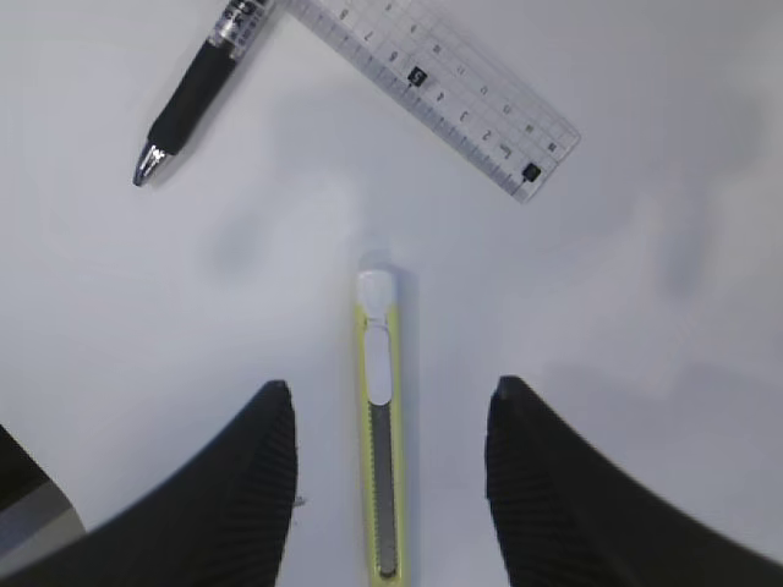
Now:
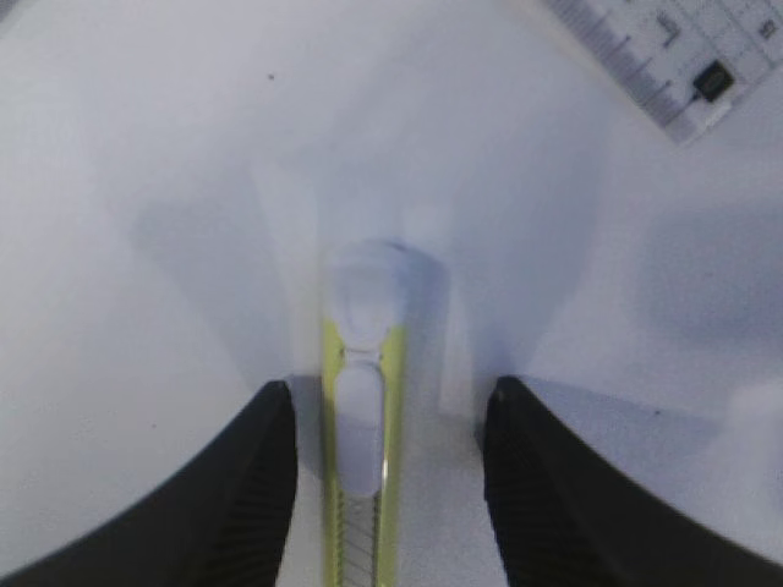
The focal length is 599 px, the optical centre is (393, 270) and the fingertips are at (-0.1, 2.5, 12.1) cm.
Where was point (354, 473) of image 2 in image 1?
[376, 390]
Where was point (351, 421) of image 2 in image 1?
[373, 359]
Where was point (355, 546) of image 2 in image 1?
[379, 440]
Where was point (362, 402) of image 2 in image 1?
[378, 348]
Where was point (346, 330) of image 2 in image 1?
[367, 309]
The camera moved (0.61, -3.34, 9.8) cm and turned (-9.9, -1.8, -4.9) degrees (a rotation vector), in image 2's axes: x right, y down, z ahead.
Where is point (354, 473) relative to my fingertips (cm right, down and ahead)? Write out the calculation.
Same point in image 1: (376, 390)
Lens distortion: small
Corrected for the turn = (376, 390) rotated by (9.9, 1.8, 4.9) degrees = (389, 284)
Shift in y = 284 - 473 = -189 px
Pixels from centre = 284 - 270 = 14 px
Depth = (focal length * move down - pixels from centre * move ahead) / shift = (599 * (-3.34) - 14 * 9.8) / (-189) = (-2000.66 - 137.2) / (-189) = -2137.86 / (-189) = 11.3 cm
Right of the camera = (x - centre x) * depth / focal length = (354 - 393) * 11.3 / 599 = -0.7 cm
Down from the camera = (y - centre y) * depth / focal length = (473 - 270) * 11.3 / 599 = 3.8 cm
From the fingertips = (right, down, depth) - fingertips = (-0.7, 3.8, 11.3) - (-0.1, 2.5, 12.1) = (-0.6, 1.3, -0.8) cm
Would closing now pinch that exact spot? yes
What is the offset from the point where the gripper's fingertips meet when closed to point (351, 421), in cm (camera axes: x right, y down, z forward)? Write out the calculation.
Same point in image 1: (373, 359)
Lens distortion: small
Corrected for the turn = (373, 359) rotated by (9.9, 1.8, 4.9) degrees = (389, 254)
Shift in y = 254 - 421 = -167 px
Pixels from centre = 254 - 270 = -16 px
Depth = (focal length * move down - pixels from centre * move ahead) / shift = (599 * (-3.34) - (-16) * 9.8) / (-167) = (-2000.66 - (-156.8)) / (-167) = -1843.86 / (-167) = 11.0 cm
Right of the camera = (x - centre x) * depth / focal length = (351 - 393) * 11.0 / 599 = -0.8 cm
Down from the camera = (y - centre y) * depth / focal length = (421 - 270) * 11.0 / 599 = 2.8 cm
From the fingertips = (right, down, depth) - fingertips = (-0.8, 2.8, 11.0) - (-0.1, 2.5, 12.1) = (-0.7, 0.3, -1.1) cm
Would closing now pinch that exact spot? yes
